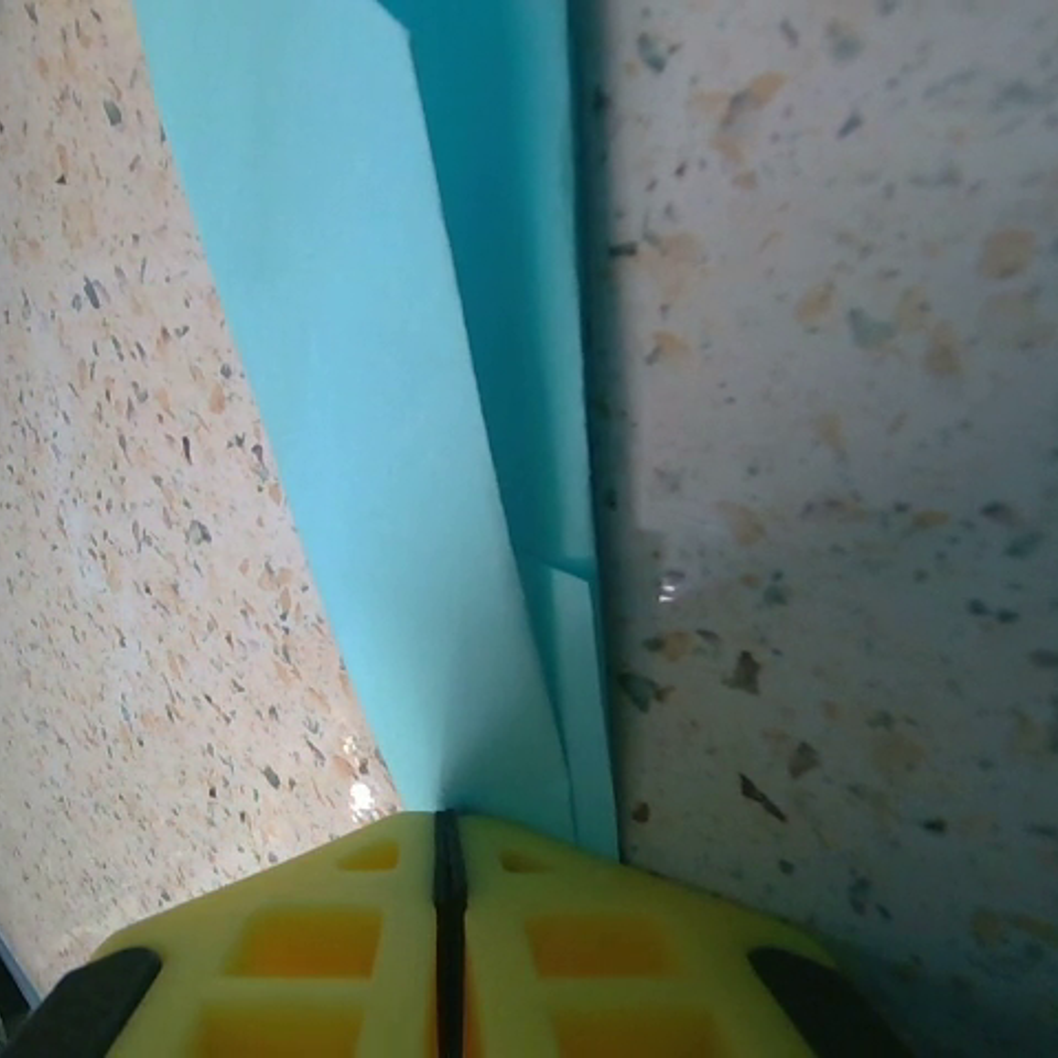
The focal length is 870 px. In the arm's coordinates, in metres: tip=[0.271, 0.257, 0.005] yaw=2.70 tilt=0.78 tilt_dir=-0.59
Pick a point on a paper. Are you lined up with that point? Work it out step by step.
Paper: pixel (375, 159)
Going straight down, the gripper lands at: (466, 848)
Error right in the image ≈ -0.008 m
Error up in the image ≈ 0.070 m
Image right, in the arm's axes = (cos(yaw), sin(yaw)) = (cos(2.70), sin(2.70)) = (-0.904, 0.427)
Image up, in the arm's axes = (-sin(yaw), cos(yaw)) = (-0.427, -0.904)
Move = error right · image right + error up · image up = -0.008 · (-0.904, 0.427) + 0.070 · (-0.427, -0.904) = (-0.023, -0.067) m
Goal = tip + move = (0.271, 0.257) + (-0.023, -0.067) = (0.248, 0.190) m
Length of the move = √((-0.023)² + (-0.067)²) = 0.071 m
Lined up (within 0.02 m)? 0.071 ≥ 0.02, so no
